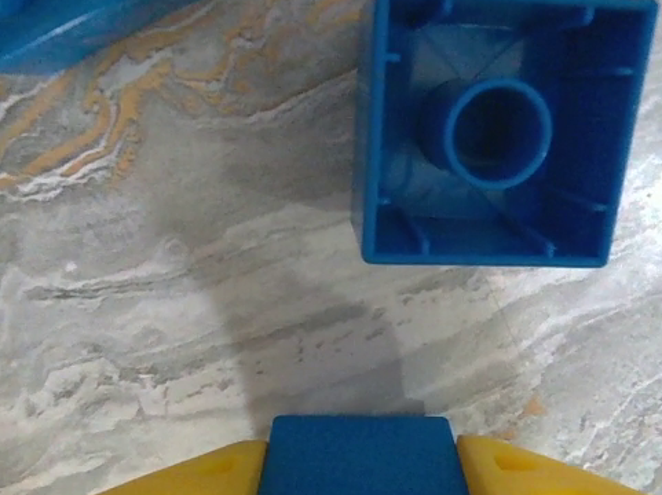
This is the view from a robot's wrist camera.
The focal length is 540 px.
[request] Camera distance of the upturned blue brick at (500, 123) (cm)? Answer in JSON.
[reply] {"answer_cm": 7.7}
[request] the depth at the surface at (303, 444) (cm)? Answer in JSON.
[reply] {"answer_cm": 8.8}
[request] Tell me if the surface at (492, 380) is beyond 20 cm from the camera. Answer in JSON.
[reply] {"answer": false}
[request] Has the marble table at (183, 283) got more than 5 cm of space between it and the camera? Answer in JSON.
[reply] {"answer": true}
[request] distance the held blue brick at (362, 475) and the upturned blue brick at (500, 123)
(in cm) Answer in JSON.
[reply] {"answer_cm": 5.6}
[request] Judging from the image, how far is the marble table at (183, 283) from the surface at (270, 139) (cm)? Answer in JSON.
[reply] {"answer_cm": 2.8}
